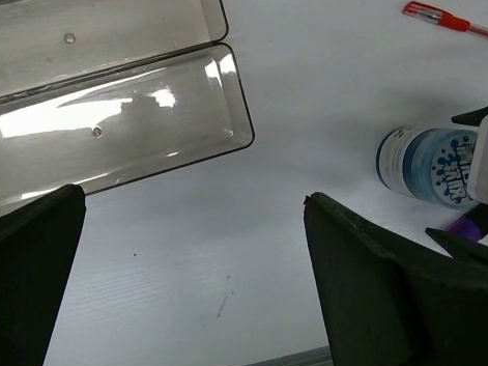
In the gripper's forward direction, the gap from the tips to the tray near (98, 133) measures 0.142 metres.
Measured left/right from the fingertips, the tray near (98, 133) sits 0.085 metres left.
